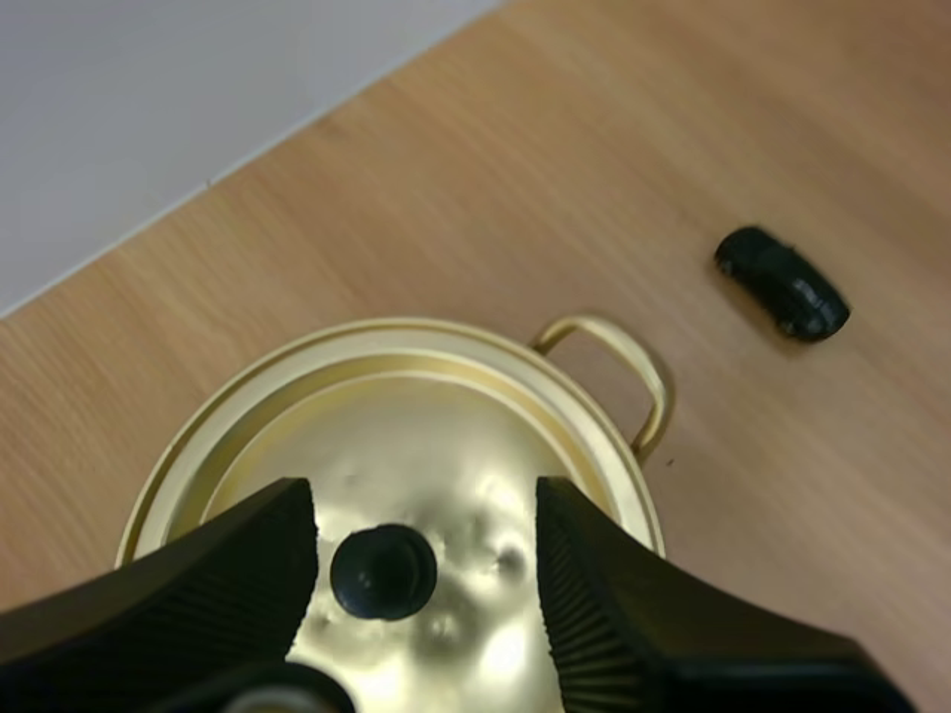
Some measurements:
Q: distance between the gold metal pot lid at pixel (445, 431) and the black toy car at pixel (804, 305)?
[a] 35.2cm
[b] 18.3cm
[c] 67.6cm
b
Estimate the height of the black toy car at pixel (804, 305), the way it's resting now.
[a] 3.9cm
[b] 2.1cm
b
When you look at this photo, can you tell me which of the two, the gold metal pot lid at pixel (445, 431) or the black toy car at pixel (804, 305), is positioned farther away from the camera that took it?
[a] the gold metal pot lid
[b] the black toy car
b
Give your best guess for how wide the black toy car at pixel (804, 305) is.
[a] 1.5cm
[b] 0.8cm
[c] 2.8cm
c
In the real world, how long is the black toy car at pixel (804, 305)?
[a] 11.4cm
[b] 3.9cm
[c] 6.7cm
c
